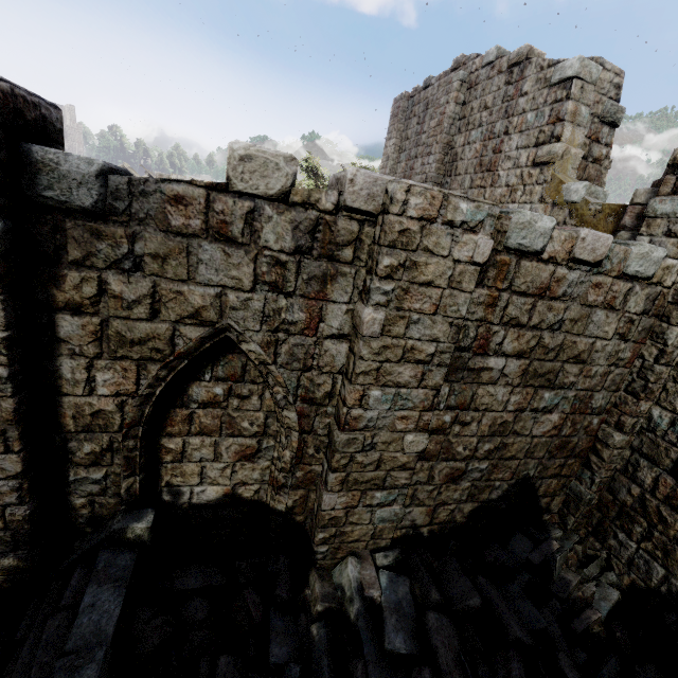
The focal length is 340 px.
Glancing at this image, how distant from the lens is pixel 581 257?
4730 mm

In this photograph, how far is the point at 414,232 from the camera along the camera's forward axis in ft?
12.0

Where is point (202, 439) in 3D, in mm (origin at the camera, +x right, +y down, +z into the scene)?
(-1840, 1353, 4582)

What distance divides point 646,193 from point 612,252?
8.22 ft

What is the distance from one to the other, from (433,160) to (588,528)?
1226 cm

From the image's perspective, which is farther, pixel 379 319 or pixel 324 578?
pixel 324 578

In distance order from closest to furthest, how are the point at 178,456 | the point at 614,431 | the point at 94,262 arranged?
the point at 94,262, the point at 178,456, the point at 614,431

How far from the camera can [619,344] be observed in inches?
223

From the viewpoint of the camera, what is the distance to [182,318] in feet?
12.1

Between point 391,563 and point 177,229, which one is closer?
point 177,229

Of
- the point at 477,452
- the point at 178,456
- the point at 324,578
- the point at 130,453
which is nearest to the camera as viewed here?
the point at 130,453

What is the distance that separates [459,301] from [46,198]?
4.26 meters

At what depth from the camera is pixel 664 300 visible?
18.2ft

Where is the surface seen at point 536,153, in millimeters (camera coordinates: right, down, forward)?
(5159, -4855, 8852)

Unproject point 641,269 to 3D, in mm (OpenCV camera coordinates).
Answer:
(4555, -1045, 5105)

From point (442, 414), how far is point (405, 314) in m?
2.03

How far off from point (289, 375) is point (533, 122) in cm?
978

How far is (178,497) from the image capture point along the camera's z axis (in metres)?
4.81

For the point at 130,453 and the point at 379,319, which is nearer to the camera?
the point at 379,319

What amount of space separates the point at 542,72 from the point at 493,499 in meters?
10.6

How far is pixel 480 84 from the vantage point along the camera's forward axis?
11.3 meters

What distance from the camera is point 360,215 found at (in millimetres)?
3779

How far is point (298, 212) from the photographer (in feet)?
11.8
